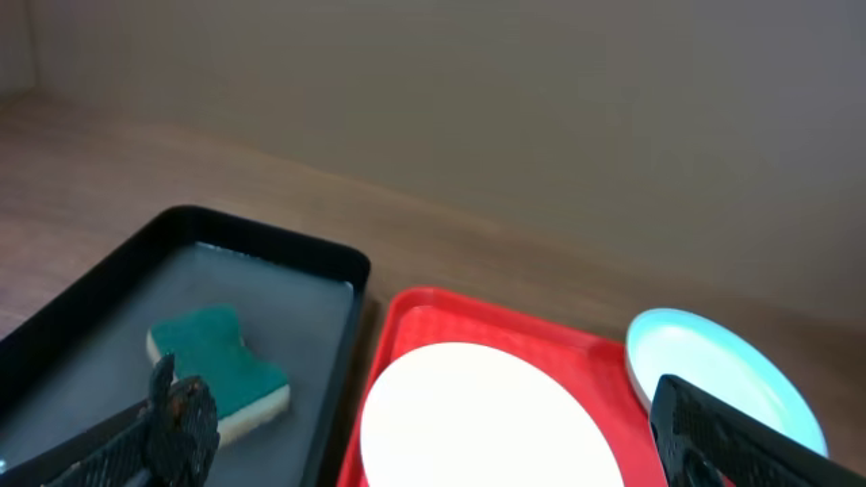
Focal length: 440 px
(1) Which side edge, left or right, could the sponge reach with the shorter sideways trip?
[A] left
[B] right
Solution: [A] left
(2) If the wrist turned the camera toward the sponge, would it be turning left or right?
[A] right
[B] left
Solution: [B] left
